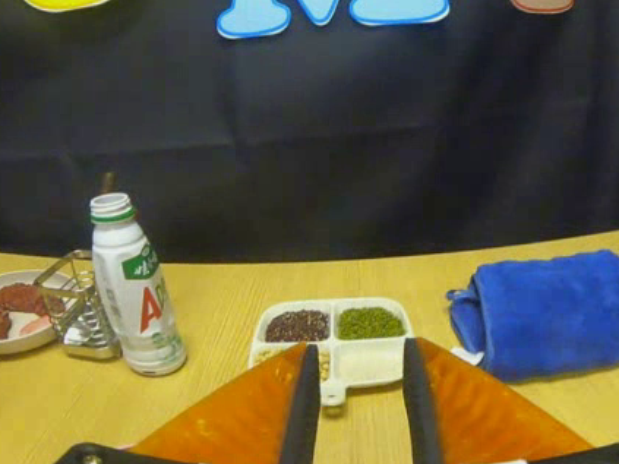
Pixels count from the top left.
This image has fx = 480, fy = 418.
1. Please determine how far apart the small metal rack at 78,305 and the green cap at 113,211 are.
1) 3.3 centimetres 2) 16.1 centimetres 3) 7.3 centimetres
2) 16.1 centimetres
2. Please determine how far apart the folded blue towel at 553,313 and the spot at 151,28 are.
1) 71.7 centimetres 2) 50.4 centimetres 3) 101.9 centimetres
1) 71.7 centimetres
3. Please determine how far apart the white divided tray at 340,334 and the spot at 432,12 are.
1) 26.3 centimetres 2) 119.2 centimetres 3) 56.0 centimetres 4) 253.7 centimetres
3) 56.0 centimetres
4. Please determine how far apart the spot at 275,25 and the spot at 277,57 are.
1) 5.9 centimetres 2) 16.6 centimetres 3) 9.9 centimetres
1) 5.9 centimetres
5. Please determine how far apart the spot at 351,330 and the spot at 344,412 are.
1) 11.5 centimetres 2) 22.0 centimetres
1) 11.5 centimetres
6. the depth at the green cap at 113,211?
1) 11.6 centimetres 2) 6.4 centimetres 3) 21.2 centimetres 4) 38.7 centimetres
4) 38.7 centimetres
